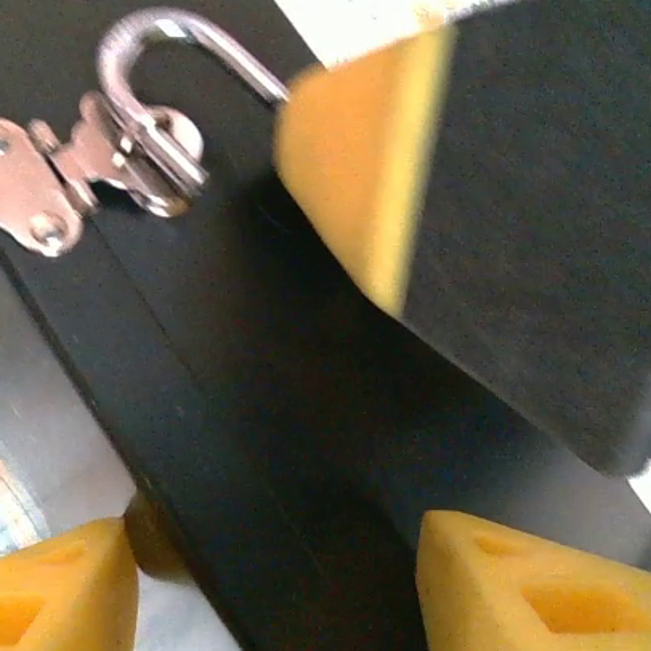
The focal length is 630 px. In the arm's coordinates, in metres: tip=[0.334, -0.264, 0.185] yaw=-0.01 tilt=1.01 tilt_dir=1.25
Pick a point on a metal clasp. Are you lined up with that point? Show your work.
Metal clasp: at (28, 181)
Spot straight below the gripper: (282, 548)
Gap right in the image ≈ -0.044 m
Gap up in the image ≈ 0.045 m
Image right, in the arm's axes = (cos(yaw), sin(yaw)) = (cos(-0.01), sin(-0.01)) = (1.000, -0.010)
Image up, in the arm's axes = (-sin(yaw), cos(yaw)) = (0.010, 1.000)
Move = gap right × image right + gap up × image up = -0.044 × (1.000, -0.010) + 0.045 × (0.010, 1.000) = (-0.044, 0.045) m
Target = tip + move = (0.334, -0.264) + (-0.044, 0.045) = (0.290, -0.219) m
Length of the move = √((-0.044)² + 0.045²) = 0.063 m
Lined up (within 0.02 m)? 0.063 ≥ 0.02, so no
